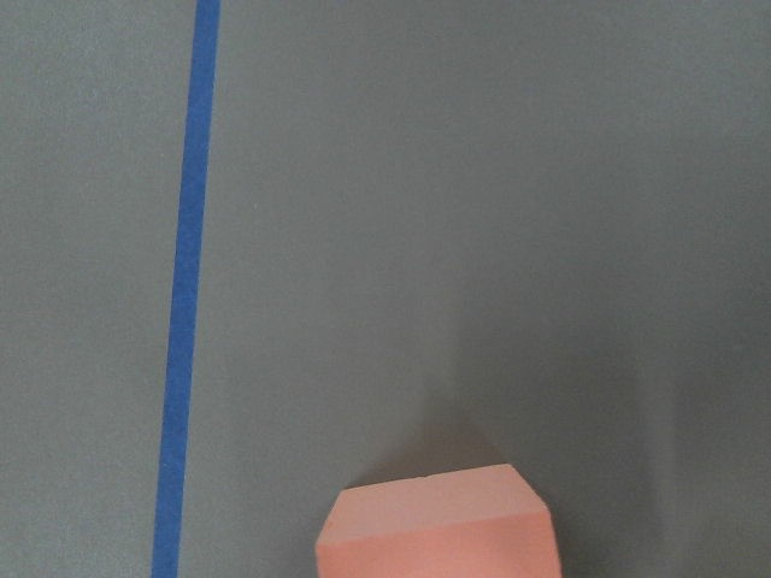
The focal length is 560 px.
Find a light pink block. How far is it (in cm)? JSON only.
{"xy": [475, 523], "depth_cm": 15.1}
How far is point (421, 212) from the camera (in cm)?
22.0
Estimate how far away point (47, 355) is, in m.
0.224
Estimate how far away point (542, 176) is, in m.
0.219
